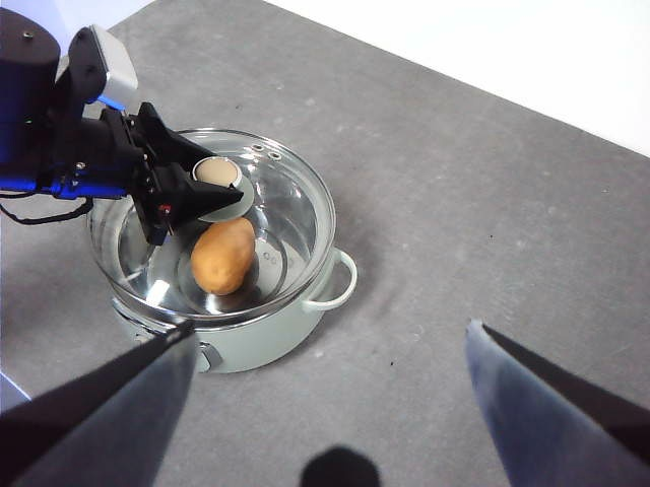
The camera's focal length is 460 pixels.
gripper left or right of the pot at pixel 295,323? Right.
Would the orange-brown potato at pixel 223,257 need to move right to be level horizontally with the gripper, the gripper staying put? (yes/no) Yes.
